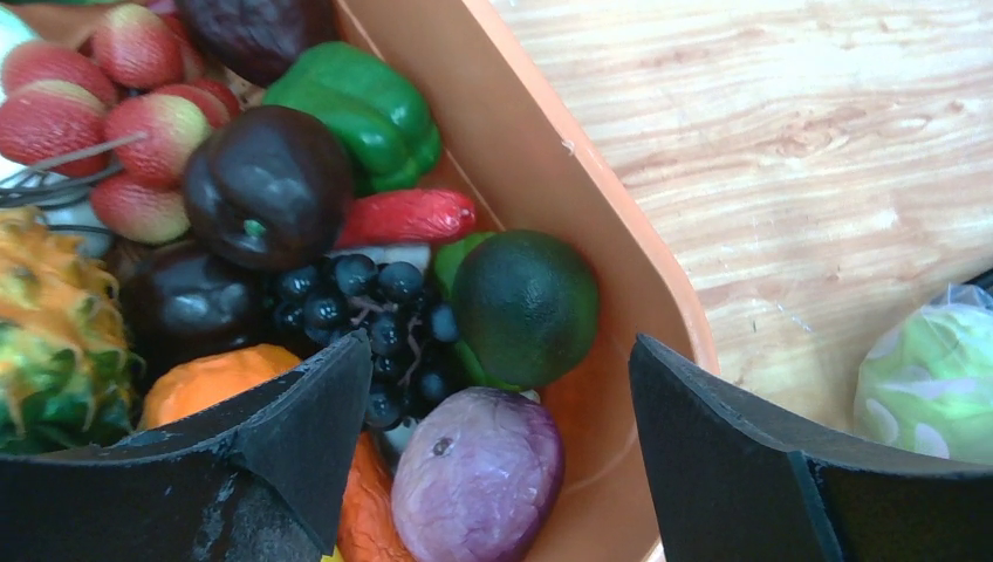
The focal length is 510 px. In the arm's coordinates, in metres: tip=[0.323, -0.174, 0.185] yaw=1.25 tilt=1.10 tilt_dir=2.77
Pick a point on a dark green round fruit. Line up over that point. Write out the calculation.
Dark green round fruit: at (526, 295)
Spot straight below the gripper: (493, 352)
Gap right in the picture: about 0.009 m
Gap up in the picture: about 0.017 m
Picture right, in the arm's axes = (cos(yaw), sin(yaw)) = (cos(1.25), sin(1.25)) = (0.315, 0.949)
Picture up, in the arm's axes = (-sin(yaw), cos(yaw)) = (-0.949, 0.315)
Move = gap right * picture right + gap up * picture up = 0.009 * (0.315, 0.949) + 0.017 * (-0.949, 0.315) = (-0.013, 0.014) m
Goal = tip + move = (0.323, -0.174) + (-0.013, 0.014) = (0.310, -0.160) m
Distance to move = sqrt((-0.013)^2 + 0.014^2) = 0.019 m
Lined up before moving (within 0.02 m)? 0.019 < 0.02, so yes
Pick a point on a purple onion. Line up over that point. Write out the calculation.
Purple onion: at (477, 485)
Spot straight below the gripper: (493, 352)
Gap right in the picture: about -0.004 m
Gap up in the picture: about -0.048 m
Picture right, in the arm's axes = (cos(yaw), sin(yaw)) = (cos(1.25), sin(1.25)) = (0.315, 0.949)
Picture up, in the arm's axes = (-sin(yaw), cos(yaw)) = (-0.949, 0.315)
Move = gap right * picture right + gap up * picture up = -0.004 * (0.315, 0.949) + (-0.048) * (-0.949, 0.315) = (0.044, -0.019) m
Goal = tip + move = (0.323, -0.174) + (0.044, -0.019) = (0.367, -0.193) m
Distance to move = sqrt(0.044^2 + (-0.019)^2) = 0.048 m
Lined up before moving (within 0.02 m)? 0.048 >= 0.02, so no
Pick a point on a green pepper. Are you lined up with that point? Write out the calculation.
Green pepper: at (340, 84)
Spot straight below the gripper: (493, 352)
Gap right in the picture: about -0.070 m
Gap up in the picture: about 0.122 m
Picture right, in the arm's axes = (cos(yaw), sin(yaw)) = (cos(1.25), sin(1.25)) = (0.315, 0.949)
Picture up, in the arm's axes = (-sin(yaw), cos(yaw)) = (-0.949, 0.315)
Move = gap right * picture right + gap up * picture up = -0.070 * (0.315, 0.949) + 0.122 * (-0.949, 0.315) = (-0.138, -0.028) m
Goal = tip + move = (0.323, -0.174) + (-0.138, -0.028) = (0.185, -0.202) m
Distance to move = sqrt((-0.138)^2 + (-0.028)^2) = 0.141 m
Lined up (within 0.02 m)? 0.141 >= 0.02, so no
